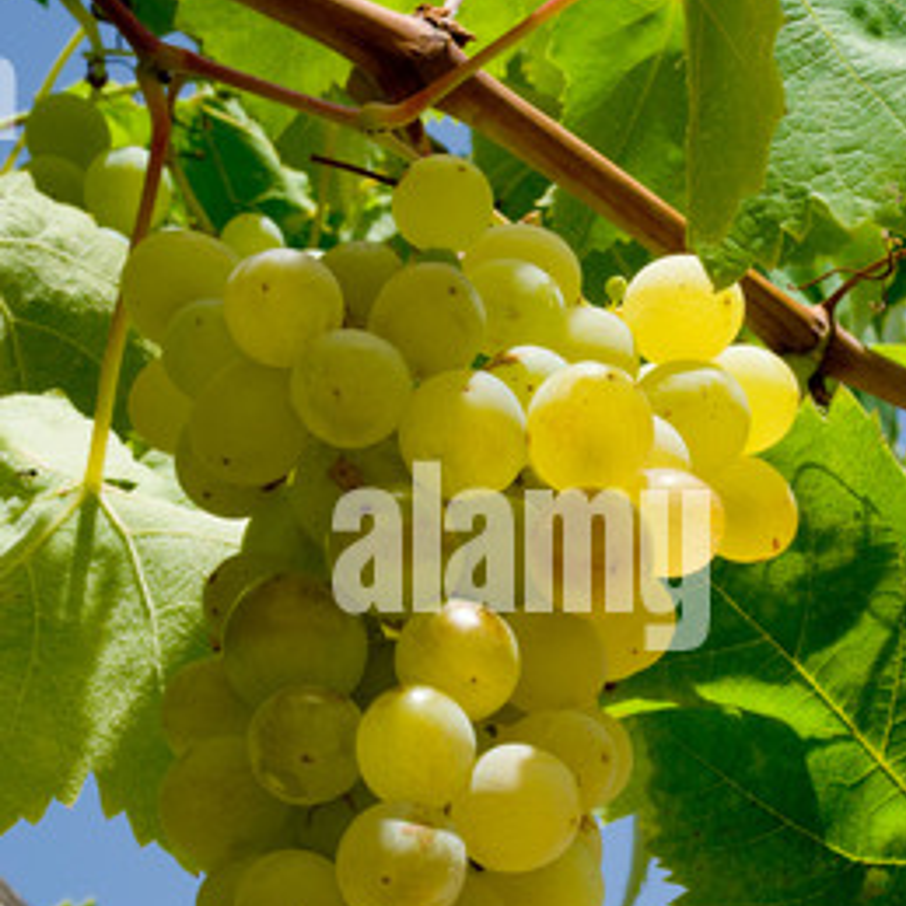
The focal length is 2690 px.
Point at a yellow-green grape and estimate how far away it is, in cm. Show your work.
Pixel: (292, 638)
Opposite edges: (225, 634), (365, 645)
Size in pixels = √((365 − 225)² + (645 − 634)²) = 140 px
Physical size ≈ 2.0 cm
Distance from the camera = focal length × physical size / size in pixels = 2690 × 2.0 / 140 = 38.4 cm
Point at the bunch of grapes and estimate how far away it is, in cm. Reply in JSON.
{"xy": [425, 687], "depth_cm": 37.0}
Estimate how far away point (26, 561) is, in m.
0.467
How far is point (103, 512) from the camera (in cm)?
47.5
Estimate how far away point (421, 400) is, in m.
0.384
